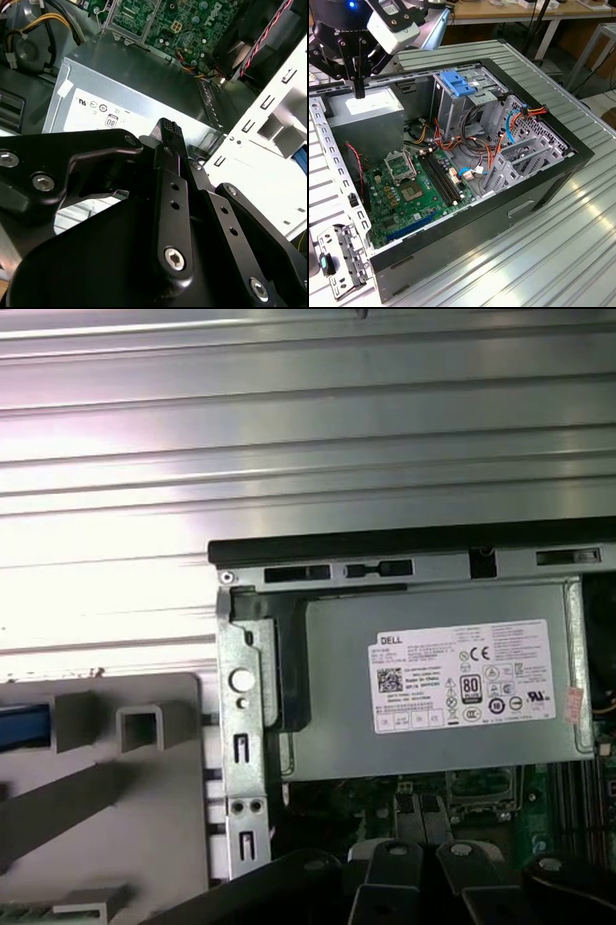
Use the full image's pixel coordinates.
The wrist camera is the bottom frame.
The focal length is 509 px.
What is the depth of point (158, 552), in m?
0.378
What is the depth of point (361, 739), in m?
0.215
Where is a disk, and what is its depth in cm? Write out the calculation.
Position in the image: (5, 729)
Endpoints: (9, 706), (13, 750)
Apparent span = sqrt((13 - 9)^2 + (750 - 706)^2) = 44 px
Actual span: about 2.6 cm
Depth = focal length * actual span / apparent span = 509 * 2.6 / 44 = 30.1 cm
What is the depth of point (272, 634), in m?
0.203
